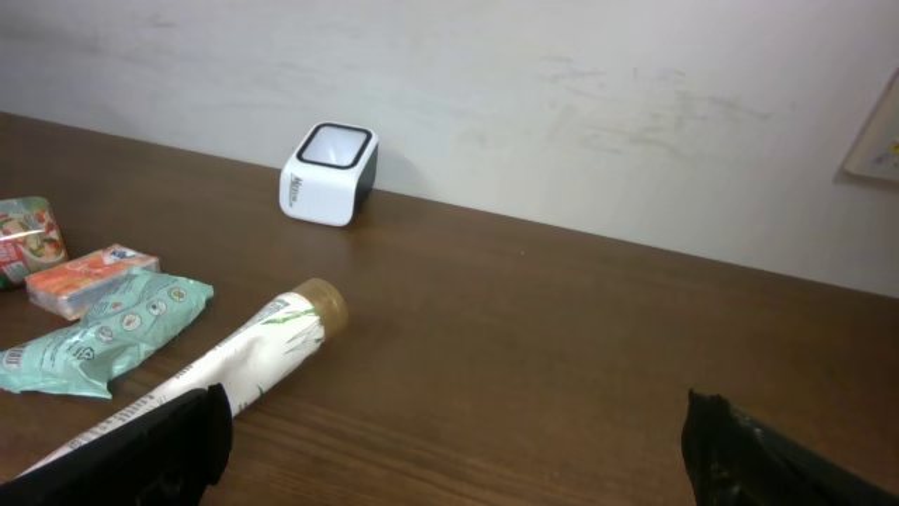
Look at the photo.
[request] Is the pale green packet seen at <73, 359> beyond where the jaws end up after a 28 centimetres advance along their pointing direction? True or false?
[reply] false
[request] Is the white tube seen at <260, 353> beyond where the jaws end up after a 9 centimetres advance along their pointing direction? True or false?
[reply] true
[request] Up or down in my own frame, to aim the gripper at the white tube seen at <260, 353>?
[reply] down
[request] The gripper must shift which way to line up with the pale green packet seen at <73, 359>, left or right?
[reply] left
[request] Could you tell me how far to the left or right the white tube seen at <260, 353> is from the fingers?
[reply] left: 11.8 centimetres
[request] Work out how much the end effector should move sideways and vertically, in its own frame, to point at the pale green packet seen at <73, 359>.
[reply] left: 19.7 centimetres, down: 7.9 centimetres
